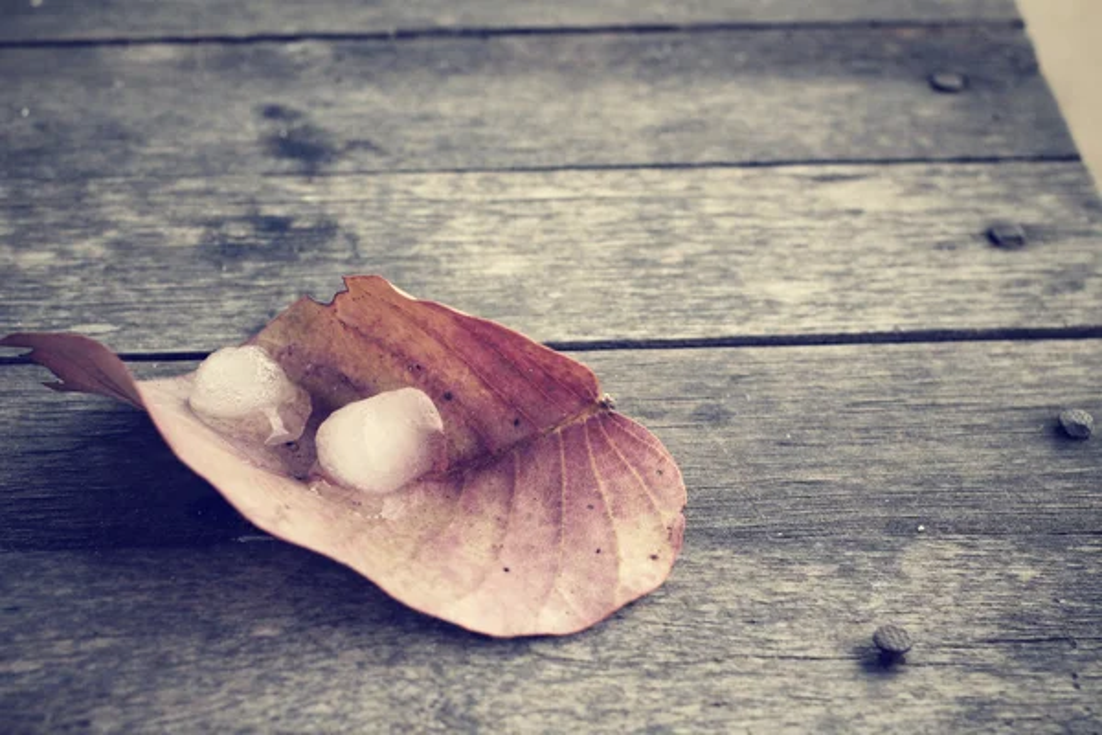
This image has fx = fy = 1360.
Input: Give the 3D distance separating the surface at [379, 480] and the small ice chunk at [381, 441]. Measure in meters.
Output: 0.008m
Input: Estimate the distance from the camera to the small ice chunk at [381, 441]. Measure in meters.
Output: 0.269m
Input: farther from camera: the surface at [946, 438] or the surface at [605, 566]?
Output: The surface at [946, 438]
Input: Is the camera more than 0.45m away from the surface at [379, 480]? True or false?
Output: False
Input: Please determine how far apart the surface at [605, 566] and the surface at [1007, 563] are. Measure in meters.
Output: 0.088m
